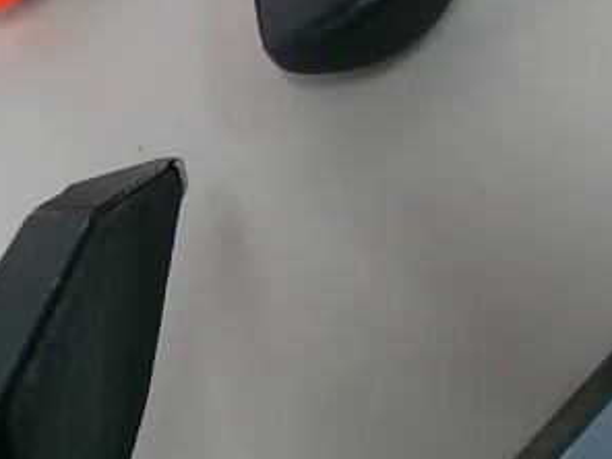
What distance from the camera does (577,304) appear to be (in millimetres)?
103

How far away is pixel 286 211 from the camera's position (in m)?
0.12

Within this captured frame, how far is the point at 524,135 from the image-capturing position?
11.3 centimetres

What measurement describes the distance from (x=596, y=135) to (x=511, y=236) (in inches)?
0.75

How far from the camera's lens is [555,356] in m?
0.10

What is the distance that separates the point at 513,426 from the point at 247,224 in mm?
47

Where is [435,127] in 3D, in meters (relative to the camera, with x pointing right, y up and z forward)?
(0.019, 0.015, 0.118)

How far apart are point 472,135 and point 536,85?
1.2 centimetres

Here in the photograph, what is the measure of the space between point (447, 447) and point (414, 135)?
0.145ft

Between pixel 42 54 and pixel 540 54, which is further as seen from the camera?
pixel 42 54

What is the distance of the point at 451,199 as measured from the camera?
0.11 meters

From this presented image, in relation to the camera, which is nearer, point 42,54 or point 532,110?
point 532,110

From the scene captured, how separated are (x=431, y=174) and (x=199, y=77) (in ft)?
0.15

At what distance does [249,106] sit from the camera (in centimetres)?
13.1

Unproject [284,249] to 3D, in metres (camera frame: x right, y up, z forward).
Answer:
(-0.003, -0.003, 0.117)

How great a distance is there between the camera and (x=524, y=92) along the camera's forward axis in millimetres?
116

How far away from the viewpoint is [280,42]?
12.1cm

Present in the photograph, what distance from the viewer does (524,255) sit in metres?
0.11

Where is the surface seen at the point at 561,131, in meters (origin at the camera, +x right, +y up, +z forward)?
(0.036, 0.014, 0.111)
